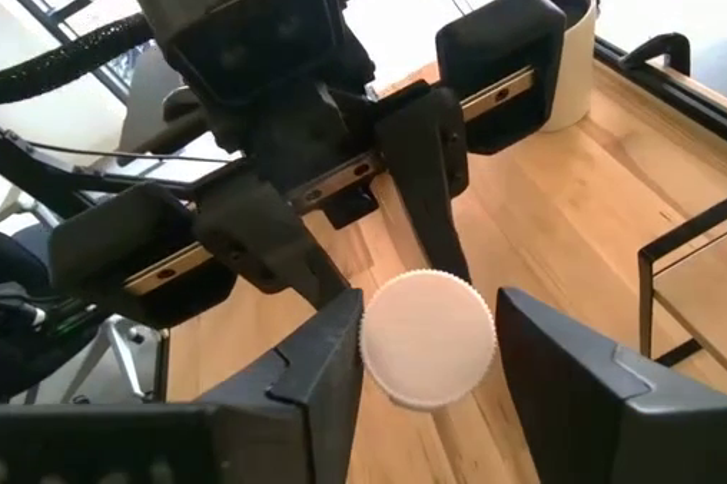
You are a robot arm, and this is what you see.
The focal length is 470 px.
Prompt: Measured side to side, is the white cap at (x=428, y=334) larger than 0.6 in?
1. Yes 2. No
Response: 1. Yes

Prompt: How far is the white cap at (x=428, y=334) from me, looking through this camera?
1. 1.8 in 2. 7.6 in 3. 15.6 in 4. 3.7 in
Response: 4. 3.7 in

